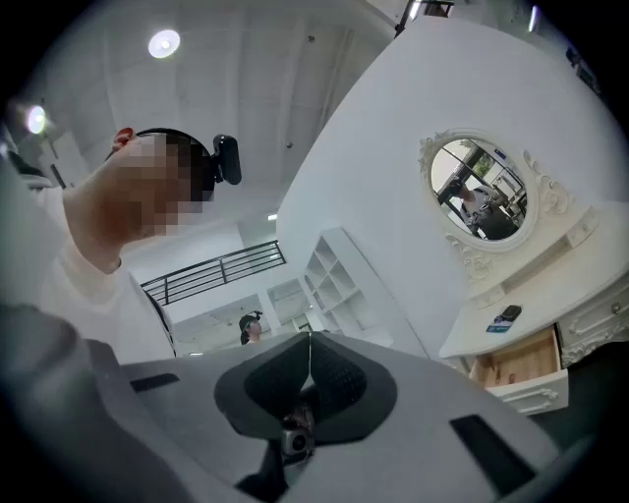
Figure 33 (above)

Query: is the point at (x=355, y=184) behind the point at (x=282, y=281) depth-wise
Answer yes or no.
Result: no
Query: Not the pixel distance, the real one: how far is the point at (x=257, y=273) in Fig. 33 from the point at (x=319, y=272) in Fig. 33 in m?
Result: 1.90m
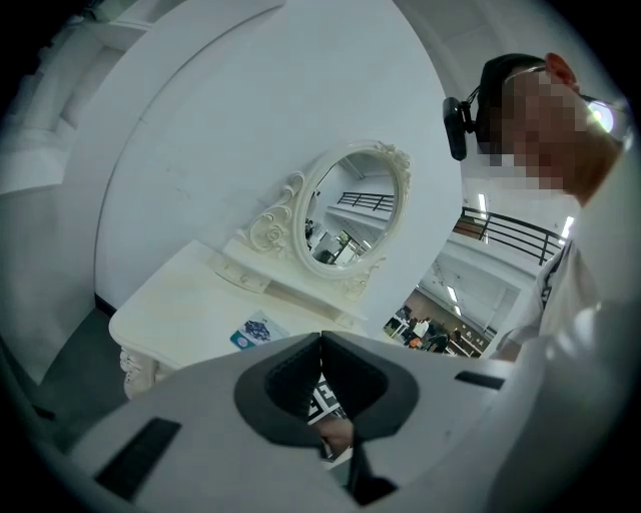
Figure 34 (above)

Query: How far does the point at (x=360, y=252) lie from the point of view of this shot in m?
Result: 0.81m
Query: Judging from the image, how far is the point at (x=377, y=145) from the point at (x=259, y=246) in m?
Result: 0.64m
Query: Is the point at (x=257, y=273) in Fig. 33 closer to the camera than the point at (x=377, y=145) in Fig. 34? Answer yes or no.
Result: no
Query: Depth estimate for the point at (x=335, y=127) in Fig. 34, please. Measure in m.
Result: 0.50m
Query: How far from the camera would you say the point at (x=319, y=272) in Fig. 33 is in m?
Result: 1.88m
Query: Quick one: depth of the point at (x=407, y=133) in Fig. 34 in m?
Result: 0.60m
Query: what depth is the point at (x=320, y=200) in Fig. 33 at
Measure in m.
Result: 1.72m
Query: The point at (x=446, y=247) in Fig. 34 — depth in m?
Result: 2.68m
